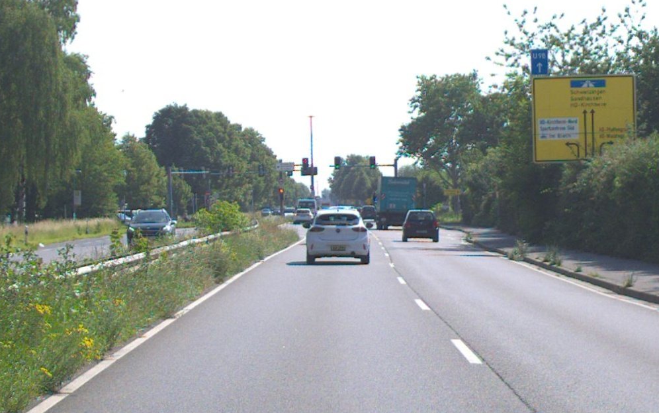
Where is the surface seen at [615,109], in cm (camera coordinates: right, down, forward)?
(997, -337, 7899)

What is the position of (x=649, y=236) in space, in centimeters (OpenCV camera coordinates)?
(851, 79, 6023)

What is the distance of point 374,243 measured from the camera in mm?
59428

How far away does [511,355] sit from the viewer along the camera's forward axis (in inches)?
955

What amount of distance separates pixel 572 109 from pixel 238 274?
35228 mm

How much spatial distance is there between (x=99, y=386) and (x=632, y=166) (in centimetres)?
4724

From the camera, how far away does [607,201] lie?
73.6 m

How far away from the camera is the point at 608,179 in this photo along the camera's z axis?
72.7m

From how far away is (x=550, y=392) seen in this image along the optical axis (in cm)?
1944

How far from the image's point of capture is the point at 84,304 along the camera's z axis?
2246 centimetres

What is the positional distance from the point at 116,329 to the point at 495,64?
56926 millimetres

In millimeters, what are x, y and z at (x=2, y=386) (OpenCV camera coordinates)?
(-2321, 1270, 16141)

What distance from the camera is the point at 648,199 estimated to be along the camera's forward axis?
195 feet

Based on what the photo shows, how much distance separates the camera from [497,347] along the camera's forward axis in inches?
1004

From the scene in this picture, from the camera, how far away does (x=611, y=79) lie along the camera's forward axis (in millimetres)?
79006
